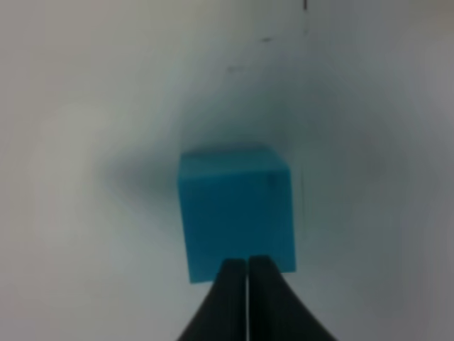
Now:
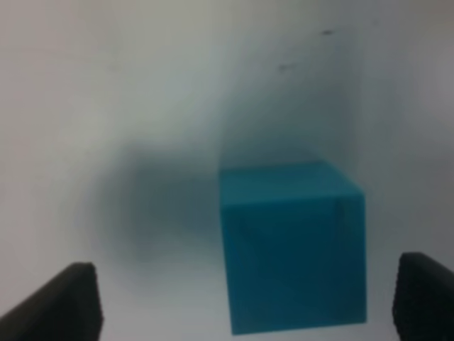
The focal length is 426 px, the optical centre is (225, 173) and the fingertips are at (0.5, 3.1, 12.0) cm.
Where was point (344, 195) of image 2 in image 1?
[274, 170]
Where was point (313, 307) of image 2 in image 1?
[254, 256]
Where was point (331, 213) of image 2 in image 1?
[264, 184]
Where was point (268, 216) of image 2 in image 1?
[216, 186]
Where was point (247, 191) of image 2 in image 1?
[201, 168]
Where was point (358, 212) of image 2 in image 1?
[287, 181]
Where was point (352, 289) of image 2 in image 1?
[284, 240]
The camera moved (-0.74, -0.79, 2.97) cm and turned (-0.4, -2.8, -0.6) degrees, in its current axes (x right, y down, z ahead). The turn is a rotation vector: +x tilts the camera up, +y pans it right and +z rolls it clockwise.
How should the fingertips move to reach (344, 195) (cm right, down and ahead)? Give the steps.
Same point in image 1: (274, 170)
Lens distortion: small
With the camera's turn undone = (274, 170) rotated by (0.4, 2.8, 0.6) degrees = (295, 168)
Parallax in x = 295 - 344 = -49 px
Pixels from centre = 295 - 225 = 70 px
Depth = (focal length · move right - pixels from centre · move ahead) / parallax = (426 · (-0.74) - 70 · 2.97) / (-49) = (-315.24 - 207.9) / (-49) = -523.14 / (-49) = 10.7 cm
Right of the camera = (x - centre x) · depth / focal length = (344 - 225) · 10.7 / 426 = 3.0 cm
Down from the camera = (y - centre y) · depth / focal length = (195 - 173) · 10.7 / 426 = 0.6 cm
From the fingertips = (right, down, depth) - fingertips = (3.0, 0.6, 10.7) - (0.5, 3.1, 12.0) = (2.5, -2.5, -1.3) cm
Between the fingers? no
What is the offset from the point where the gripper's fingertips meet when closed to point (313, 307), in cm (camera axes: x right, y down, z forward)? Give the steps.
Same point in image 1: (254, 256)
Lens distortion: small
With the camera's turn undone = (254, 256) rotated by (0.4, 2.8, 0.6) degrees = (274, 254)
Parallax in y = 254 - 307 = -53 px
Pixels from centre = 254 - 173 = 81 px
Depth = (focal length · move down - pixels from centre · move ahead) / parallax = (426 · (-0.79) - 81 · 2.97) / (-53) = (-336.54 - 240.57) / (-53) = -577.11 / (-53) = 10.9 cm
Right of the camera = (x - centre x) · depth / focal length = (313 - 225) · 10.9 / 426 = 2.3 cm
Down from the camera = (y - centre y) · depth / focal length = (307 - 173) · 10.9 / 426 = 3.4 cm
From the fingertips = (right, down, depth) - fingertips = (2.3, 3.4, 10.9) - (0.5, 3.1, 12.0) = (1.8, 0.3, -1.1) cm
Between the fingers? yes
